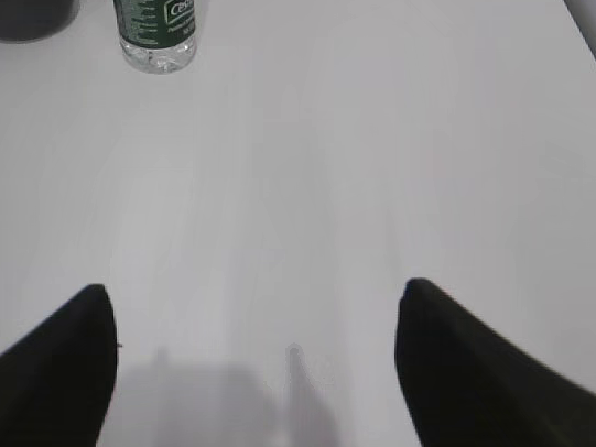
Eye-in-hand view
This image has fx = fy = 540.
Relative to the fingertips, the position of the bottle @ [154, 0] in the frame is higher.
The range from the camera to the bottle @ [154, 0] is 360 mm.
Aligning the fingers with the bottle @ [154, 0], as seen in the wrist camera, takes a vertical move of 51 mm up.
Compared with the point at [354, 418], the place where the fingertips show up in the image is higher.
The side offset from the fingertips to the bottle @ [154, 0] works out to 64 mm left.
